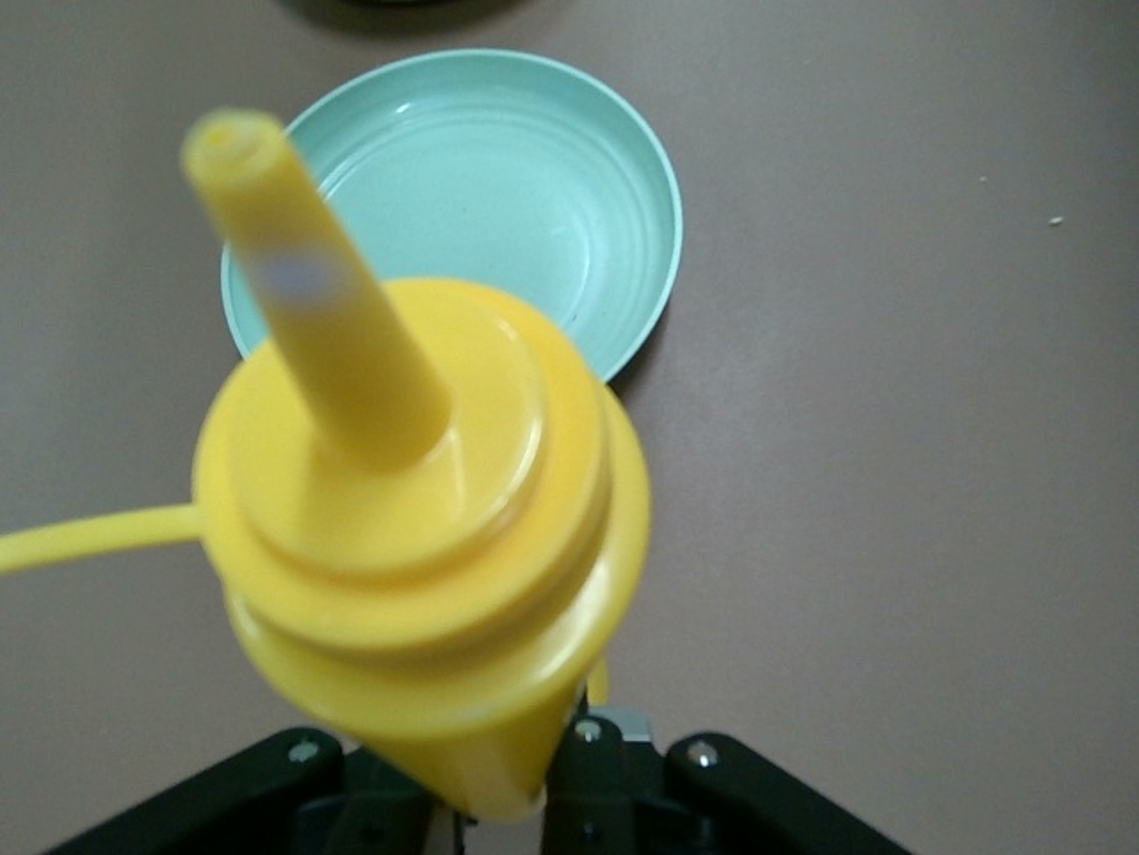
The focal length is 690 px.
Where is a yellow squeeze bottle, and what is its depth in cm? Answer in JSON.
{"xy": [420, 480], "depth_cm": 6.7}
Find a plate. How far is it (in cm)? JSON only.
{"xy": [492, 168], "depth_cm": 32.4}
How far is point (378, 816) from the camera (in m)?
0.090
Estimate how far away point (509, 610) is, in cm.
6.9
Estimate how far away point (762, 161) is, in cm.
32.2
